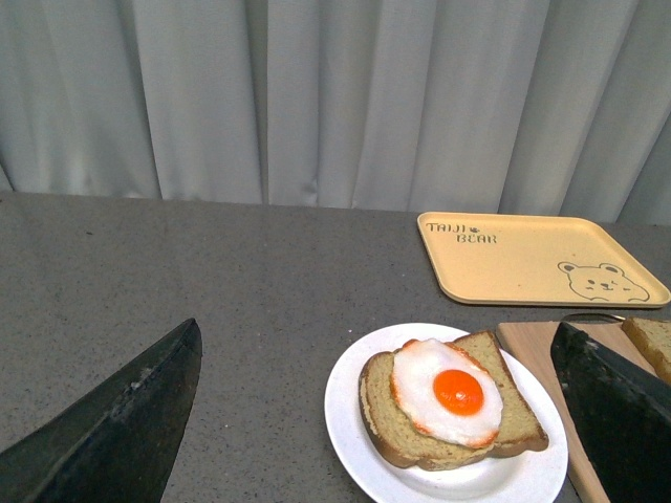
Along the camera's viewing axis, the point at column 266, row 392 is 39.5cm out.
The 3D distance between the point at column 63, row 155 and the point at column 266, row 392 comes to 57.5cm.
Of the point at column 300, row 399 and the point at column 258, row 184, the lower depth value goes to the point at column 300, row 399.
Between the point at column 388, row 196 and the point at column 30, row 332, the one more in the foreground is the point at column 30, row 332.
